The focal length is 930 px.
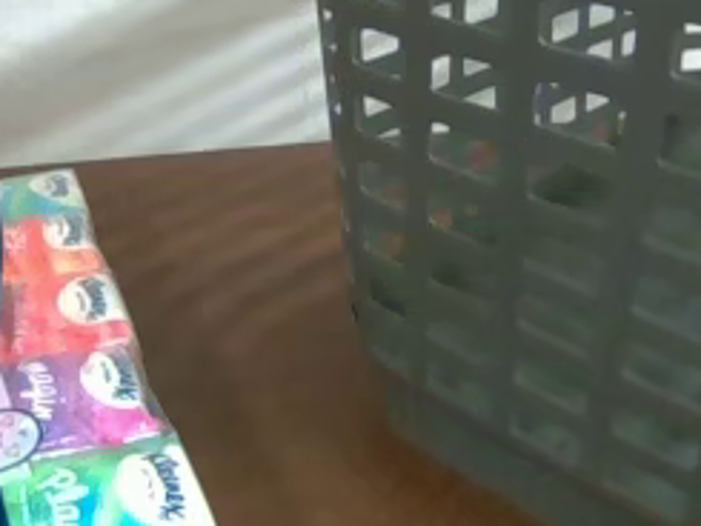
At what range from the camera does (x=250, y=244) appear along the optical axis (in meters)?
0.521

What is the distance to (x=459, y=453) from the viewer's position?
0.359m

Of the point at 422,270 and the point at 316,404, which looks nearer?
the point at 422,270

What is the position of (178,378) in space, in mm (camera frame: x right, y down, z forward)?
(-77, 51, 411)

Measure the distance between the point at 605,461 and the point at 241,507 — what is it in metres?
0.134

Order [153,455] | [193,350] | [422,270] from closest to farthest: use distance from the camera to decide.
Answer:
1. [153,455]
2. [422,270]
3. [193,350]

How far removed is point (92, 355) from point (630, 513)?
0.189 metres

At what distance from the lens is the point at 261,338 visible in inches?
17.42

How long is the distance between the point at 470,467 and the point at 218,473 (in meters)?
0.097

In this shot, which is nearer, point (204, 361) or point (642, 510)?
point (642, 510)

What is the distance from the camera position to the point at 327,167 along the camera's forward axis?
0.614 m

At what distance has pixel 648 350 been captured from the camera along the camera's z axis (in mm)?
272

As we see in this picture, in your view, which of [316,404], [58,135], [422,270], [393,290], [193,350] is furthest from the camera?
[58,135]

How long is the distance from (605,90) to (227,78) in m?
0.412

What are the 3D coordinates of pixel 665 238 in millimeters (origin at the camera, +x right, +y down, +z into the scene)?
(83, -7, 252)

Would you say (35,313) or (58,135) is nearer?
(35,313)

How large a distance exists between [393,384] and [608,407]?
104 mm

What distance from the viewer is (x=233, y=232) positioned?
0.531 metres

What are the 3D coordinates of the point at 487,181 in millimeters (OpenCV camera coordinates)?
(39, -24, 273)

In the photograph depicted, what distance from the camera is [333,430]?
38.6 cm

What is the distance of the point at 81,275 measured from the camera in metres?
0.375

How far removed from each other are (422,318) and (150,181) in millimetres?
313

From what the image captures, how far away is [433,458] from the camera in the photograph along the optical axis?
0.373 metres
